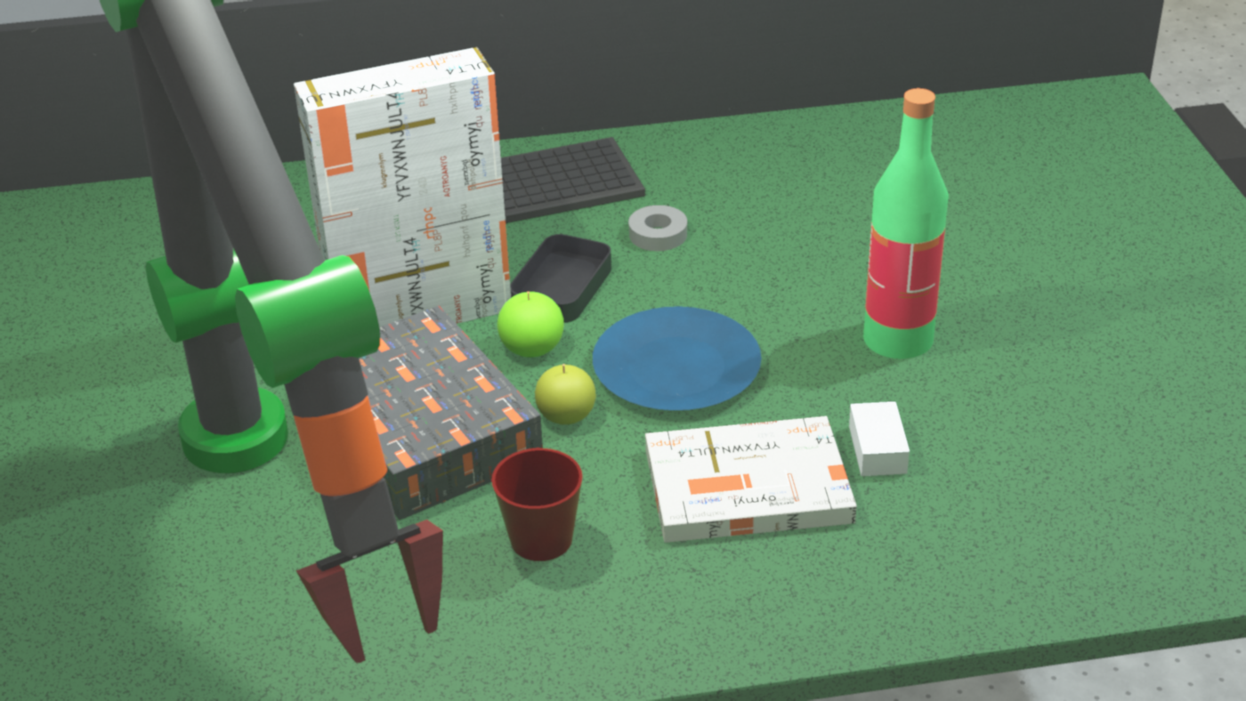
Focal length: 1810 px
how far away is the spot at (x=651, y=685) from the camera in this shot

1.59 metres.

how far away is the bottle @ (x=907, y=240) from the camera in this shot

1.86 metres.

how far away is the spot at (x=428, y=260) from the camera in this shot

1.95 metres.

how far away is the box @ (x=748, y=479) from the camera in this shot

1.77 metres.

